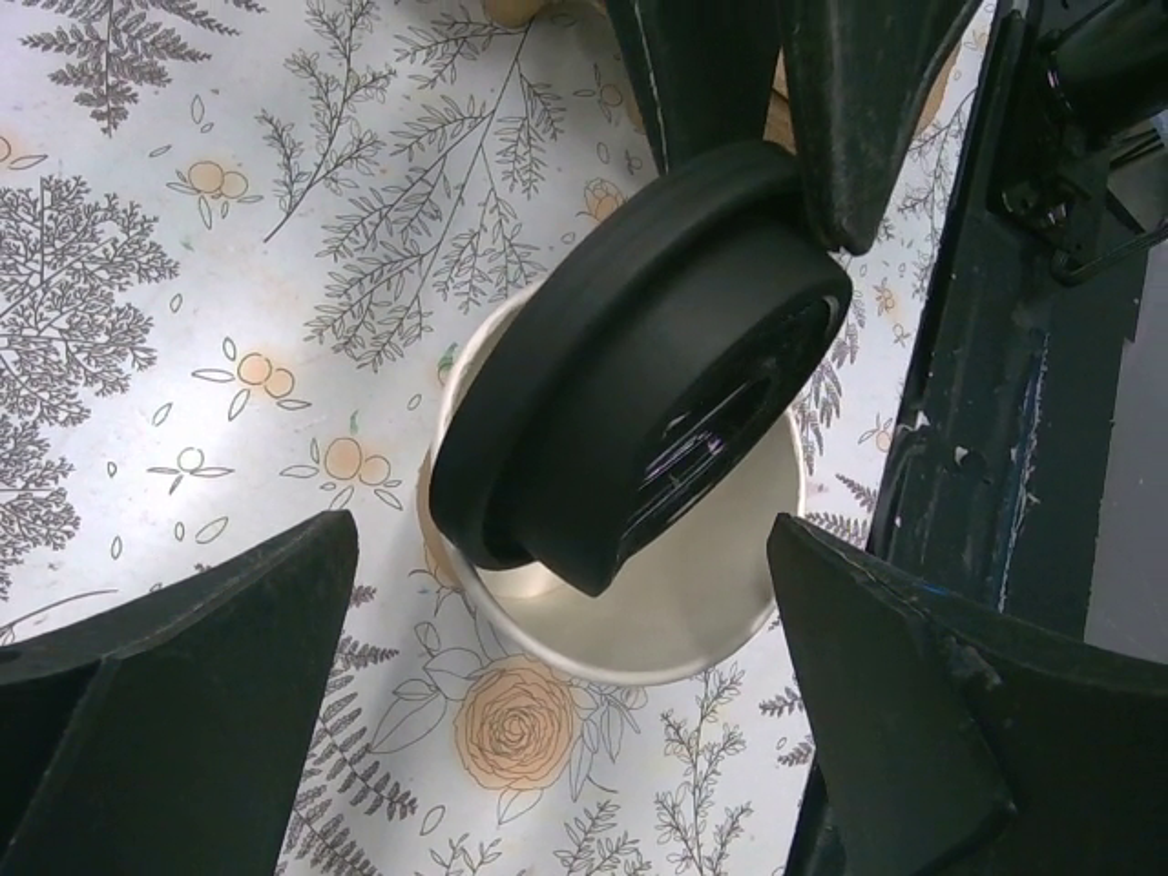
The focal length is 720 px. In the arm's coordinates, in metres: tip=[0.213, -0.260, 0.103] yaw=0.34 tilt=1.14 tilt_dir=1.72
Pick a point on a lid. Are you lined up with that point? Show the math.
Lid: at (663, 347)
Where the gripper would land, going straight down: (563, 531)
Offset right in the picture ~ -0.011 m (measured in the arm's xy plane; from this camera angle, the point appears right of the landing spot)
Offset up in the picture ~ 0.017 m
Picture right, in the arm's axes = (cos(yaw), sin(yaw)) = (cos(0.34), sin(0.34)) = (0.943, 0.333)
Picture up, in the arm's axes = (-sin(yaw), cos(yaw)) = (-0.333, 0.943)
Move = offset right * picture right + offset up * picture up = -0.011 * (0.943, 0.333) + 0.017 * (-0.333, 0.943) = (-0.016, 0.012) m
New position = tip + move = (0.213, -0.260) + (-0.016, 0.012) = (0.197, -0.248) m
Distance to move = sqrt((-0.016)**2 + 0.012**2) = 0.02000 m
Lined up (within 0.02 m)? 0.02000 >= 0.02, so no
